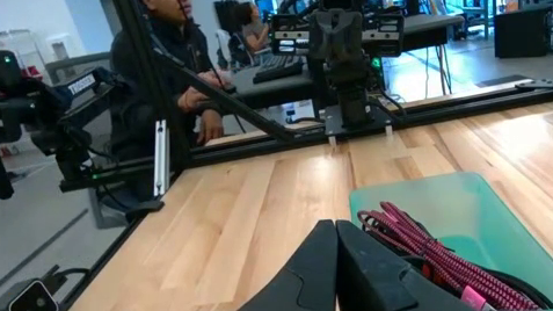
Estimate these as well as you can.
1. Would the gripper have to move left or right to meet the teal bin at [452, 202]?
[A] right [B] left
A
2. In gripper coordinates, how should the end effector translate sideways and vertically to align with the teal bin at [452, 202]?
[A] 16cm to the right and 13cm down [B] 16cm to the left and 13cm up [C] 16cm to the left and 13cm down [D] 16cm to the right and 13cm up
A
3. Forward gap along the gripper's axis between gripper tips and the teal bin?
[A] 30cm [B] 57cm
A
